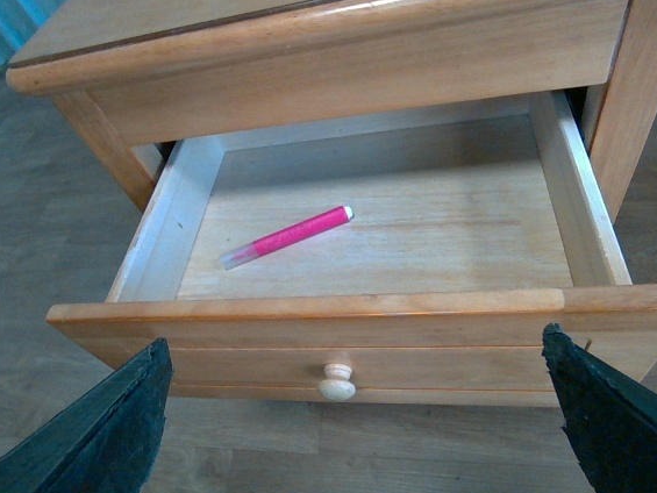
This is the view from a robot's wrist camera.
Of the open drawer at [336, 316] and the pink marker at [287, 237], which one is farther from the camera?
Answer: The pink marker is the farther one.
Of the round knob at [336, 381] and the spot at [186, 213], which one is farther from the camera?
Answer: The spot at [186, 213] is the farther one.
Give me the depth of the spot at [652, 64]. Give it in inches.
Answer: Approximately 11.8 inches.
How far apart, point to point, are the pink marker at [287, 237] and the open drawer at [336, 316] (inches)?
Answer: Just about 7.5 inches.
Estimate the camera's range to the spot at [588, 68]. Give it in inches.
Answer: The camera is 12.0 inches from the spot at [588, 68].
